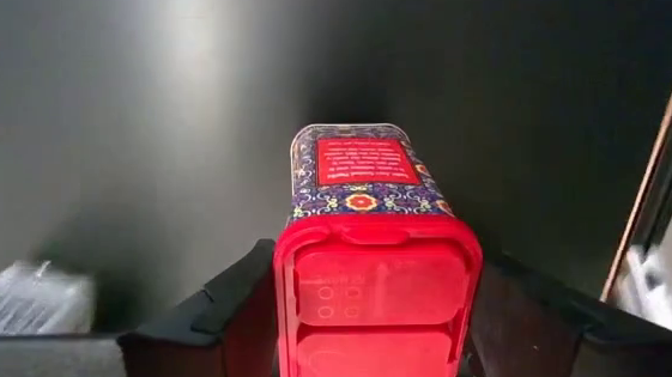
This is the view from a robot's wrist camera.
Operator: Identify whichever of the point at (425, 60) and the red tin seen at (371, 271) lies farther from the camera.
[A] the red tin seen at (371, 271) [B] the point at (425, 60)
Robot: B
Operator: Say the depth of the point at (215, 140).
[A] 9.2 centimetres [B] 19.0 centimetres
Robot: B
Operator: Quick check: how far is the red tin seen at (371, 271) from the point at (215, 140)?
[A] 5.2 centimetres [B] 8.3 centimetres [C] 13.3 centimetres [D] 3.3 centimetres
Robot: C
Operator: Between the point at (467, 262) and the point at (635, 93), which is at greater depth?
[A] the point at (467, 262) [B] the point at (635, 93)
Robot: B
